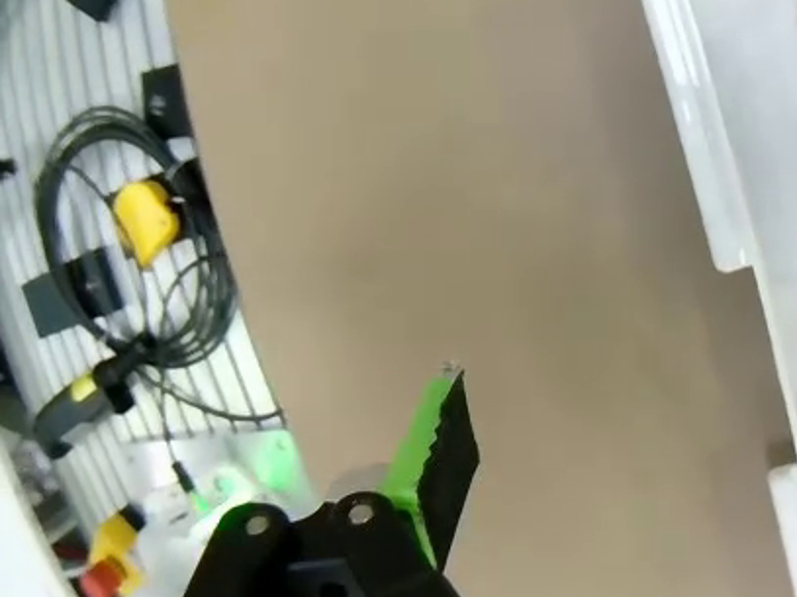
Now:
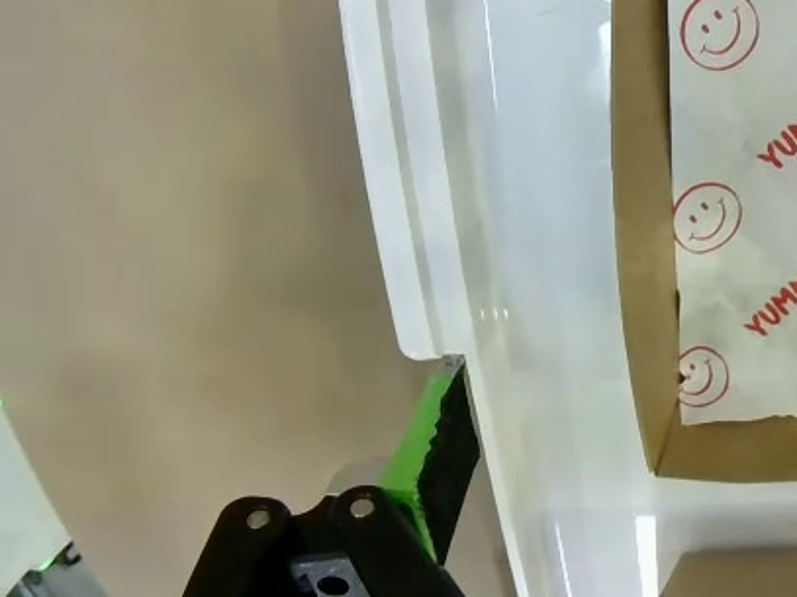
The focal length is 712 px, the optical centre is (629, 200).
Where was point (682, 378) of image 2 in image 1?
out of view
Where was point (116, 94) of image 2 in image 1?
[465, 167]
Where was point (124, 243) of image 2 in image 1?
[471, 274]
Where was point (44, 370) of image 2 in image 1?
[366, 410]
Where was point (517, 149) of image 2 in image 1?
[760, 144]
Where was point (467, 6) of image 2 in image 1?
[721, 70]
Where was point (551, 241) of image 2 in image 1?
[786, 194]
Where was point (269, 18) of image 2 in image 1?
[589, 99]
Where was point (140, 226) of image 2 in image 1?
[487, 257]
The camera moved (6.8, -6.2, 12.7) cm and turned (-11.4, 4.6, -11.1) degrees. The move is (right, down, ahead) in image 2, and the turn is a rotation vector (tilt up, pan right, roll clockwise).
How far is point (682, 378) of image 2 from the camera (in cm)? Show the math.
Same point in image 1: out of view, so can't triangulate
Estimated depth ≈ 17.8 cm
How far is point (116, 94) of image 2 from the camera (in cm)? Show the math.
Same point in image 1: (465, 167)
Lens distortion: too large to triangulate
Estimated depth ≈ 17.7 cm
